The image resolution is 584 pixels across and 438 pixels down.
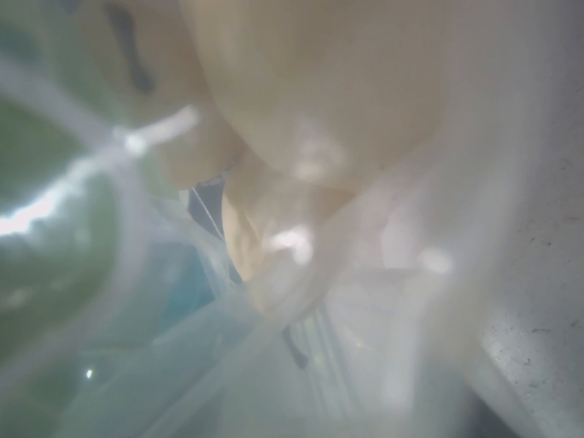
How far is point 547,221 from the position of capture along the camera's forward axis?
0.376 feet

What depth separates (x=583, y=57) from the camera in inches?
4.50

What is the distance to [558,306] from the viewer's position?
0.346 ft

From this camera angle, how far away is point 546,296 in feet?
0.361

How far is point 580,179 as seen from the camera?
0.352 feet

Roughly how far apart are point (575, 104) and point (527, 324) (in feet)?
0.331

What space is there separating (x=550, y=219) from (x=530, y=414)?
0.085m

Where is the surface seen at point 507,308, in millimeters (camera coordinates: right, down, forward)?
(111, 43, 121)

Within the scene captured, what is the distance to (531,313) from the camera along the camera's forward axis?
113mm

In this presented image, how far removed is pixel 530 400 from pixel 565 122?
0.410ft

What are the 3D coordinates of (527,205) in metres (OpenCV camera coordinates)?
(0.121, -0.006, 0.122)

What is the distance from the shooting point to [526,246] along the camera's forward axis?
0.120m

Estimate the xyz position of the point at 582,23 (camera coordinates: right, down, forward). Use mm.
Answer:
(142, -89, 117)

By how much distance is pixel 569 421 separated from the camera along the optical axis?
96 mm

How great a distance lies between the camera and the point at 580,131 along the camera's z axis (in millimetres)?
110
